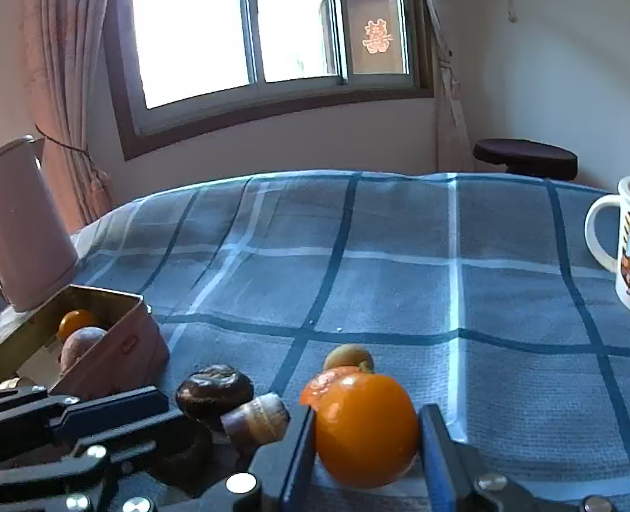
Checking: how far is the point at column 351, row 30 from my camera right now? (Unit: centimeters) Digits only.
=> 173.5
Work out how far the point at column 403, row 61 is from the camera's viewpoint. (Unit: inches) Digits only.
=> 80.5
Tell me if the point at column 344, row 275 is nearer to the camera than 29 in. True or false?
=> true
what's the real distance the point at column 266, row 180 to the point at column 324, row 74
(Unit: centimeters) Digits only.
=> 154.6
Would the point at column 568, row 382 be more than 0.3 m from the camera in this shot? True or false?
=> false
